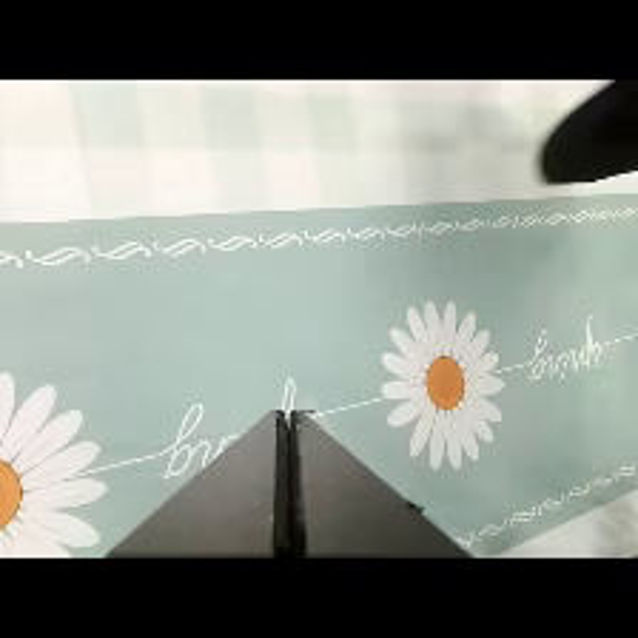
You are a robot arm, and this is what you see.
relative depth the spot at pixel (220,186) wrt the spot at pixel (115,519): 5.6 cm
depth to the spot at pixel (66,126): 36.5 cm
the spot at pixel (64,497) observed depth: 34.2 cm
the spot at pixel (121,309) camera distance: 37.0 cm
the spot at pixel (274,323) depth estimate: 42.1 cm
lens-to-spot at pixel (64,243) distance: 35.8 cm
